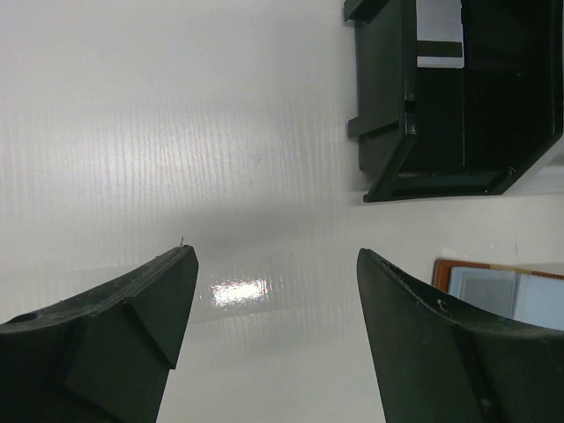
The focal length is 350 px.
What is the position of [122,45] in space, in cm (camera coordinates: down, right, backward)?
(-11.4, -10.9, -22.9)

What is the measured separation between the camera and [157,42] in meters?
0.23

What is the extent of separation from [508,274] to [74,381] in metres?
0.35

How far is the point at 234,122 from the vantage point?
0.819 ft

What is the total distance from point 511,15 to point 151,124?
0.882 feet

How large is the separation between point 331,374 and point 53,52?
30.7cm

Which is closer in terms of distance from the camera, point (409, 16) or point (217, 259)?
point (409, 16)

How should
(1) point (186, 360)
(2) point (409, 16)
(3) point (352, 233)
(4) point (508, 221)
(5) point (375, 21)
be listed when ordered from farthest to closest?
(4) point (508, 221) → (3) point (352, 233) → (1) point (186, 360) → (5) point (375, 21) → (2) point (409, 16)

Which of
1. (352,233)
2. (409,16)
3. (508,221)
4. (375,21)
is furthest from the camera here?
(508,221)

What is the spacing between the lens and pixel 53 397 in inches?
2.50

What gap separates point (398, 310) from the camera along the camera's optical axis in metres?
0.09

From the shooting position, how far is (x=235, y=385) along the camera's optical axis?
26.1 cm

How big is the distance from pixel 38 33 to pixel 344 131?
0.22 meters

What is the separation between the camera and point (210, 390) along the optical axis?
25.7cm

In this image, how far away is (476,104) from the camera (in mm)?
280

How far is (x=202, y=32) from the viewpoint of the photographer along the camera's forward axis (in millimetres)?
241

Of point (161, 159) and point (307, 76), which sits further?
point (307, 76)

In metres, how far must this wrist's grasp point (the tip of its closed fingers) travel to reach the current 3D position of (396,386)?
0.07

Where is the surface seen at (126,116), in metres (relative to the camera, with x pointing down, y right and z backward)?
(-0.066, -0.108, -0.232)

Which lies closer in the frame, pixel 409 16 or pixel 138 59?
pixel 409 16

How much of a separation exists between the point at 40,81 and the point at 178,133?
0.09m

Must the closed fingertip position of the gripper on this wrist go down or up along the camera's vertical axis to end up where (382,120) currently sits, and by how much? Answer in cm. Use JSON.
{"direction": "up", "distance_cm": 7.6}

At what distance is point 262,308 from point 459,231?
18.5 centimetres

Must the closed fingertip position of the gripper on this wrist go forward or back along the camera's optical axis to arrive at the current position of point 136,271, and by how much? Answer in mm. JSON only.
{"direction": "back", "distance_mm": 41}

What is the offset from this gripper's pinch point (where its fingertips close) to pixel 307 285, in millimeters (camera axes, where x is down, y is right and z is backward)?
(39, 22, -121)

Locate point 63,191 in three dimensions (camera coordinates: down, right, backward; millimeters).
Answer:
(-15, -147, -225)

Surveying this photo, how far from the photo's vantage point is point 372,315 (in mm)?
118
